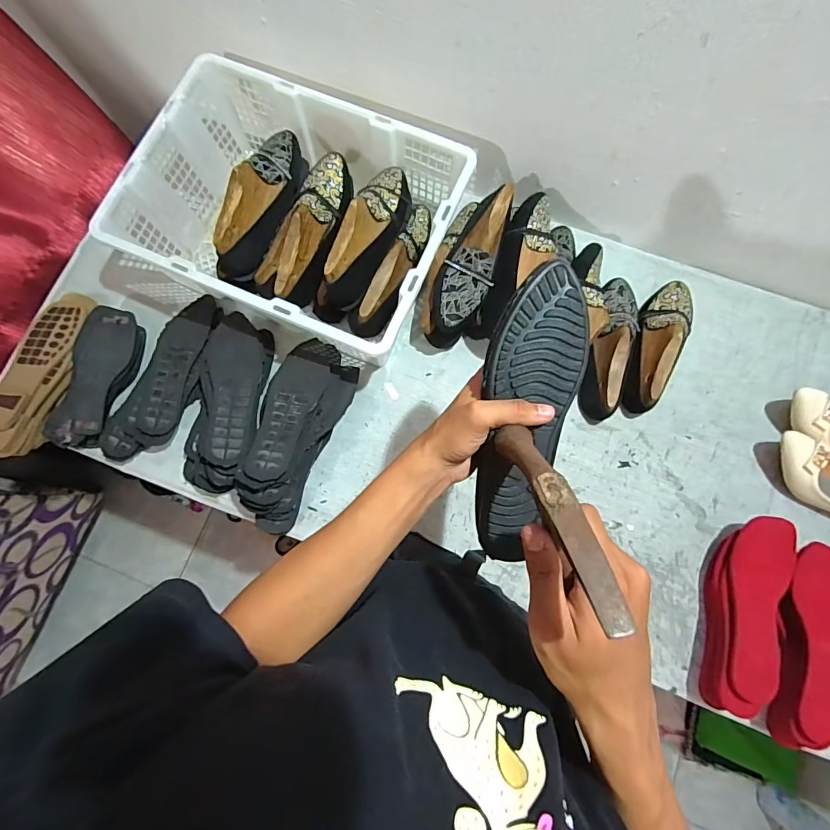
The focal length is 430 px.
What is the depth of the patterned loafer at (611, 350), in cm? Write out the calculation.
Endpoints: (625, 280), (595, 422)
Real span ≈ 23.6 cm
Span in the image = √((625 - 595)² + (422 - 280)²) = 145 px
Distance = focal length · real span / span in the image = 430 · 23.6 / 145 = 70.0 cm
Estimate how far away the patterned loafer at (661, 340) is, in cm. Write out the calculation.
Endpoints: (672, 281), (645, 413)
Real span ≈ 22.0 cm
Span in the image = √((672 - 645)² + (413 - 281)²) = 135 px
Distance = focal length · real span / span in the image = 430 · 22.0 / 135 = 70.1 cm
